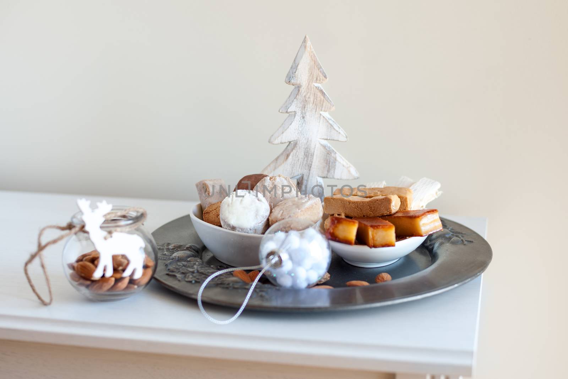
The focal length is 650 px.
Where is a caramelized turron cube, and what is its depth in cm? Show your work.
Pixel: (415, 222)
Endpoints: (380, 217), (441, 222)
Apparent size = √((441 − 380)² + (222 − 217)²) = 61 px
Actual size ≈ 6.2 cm
Depth = focal length × actual size / apparent size = 650 × 6.2 / 61 = 66.1 cm
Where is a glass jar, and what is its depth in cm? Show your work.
Pixel: (89, 261)
Endpoints: (65, 273), (156, 246)
Apparent size = √((156 − 65)² + (273 − 246)²) = 95 px
Actual size ≈ 8.3 cm
Depth = focal length × actual size / apparent size = 650 × 8.3 / 95 = 56.8 cm
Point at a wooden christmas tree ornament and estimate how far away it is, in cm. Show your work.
Pixel: (308, 129)
Endpoints: (304, 38), (315, 195)
Apparent size = √((315 − 304)² + (195 − 38)²) = 157 px
Actual size ≈ 19.1 cm
Depth = focal length × actual size / apparent size = 650 × 19.1 / 157 = 79.1 cm
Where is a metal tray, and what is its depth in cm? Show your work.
Pixel: (407, 272)
Endpoints: (154, 274), (486, 267)
Apparent size = √((486 − 154)² + (274 − 267)²) = 332 px
Actual size ≈ 31.8 cm
Depth = focal length × actual size / apparent size = 650 × 31.8 / 332 = 62.3 cm
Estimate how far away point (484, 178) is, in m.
0.908
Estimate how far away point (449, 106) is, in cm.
89.4
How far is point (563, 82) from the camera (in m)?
0.850
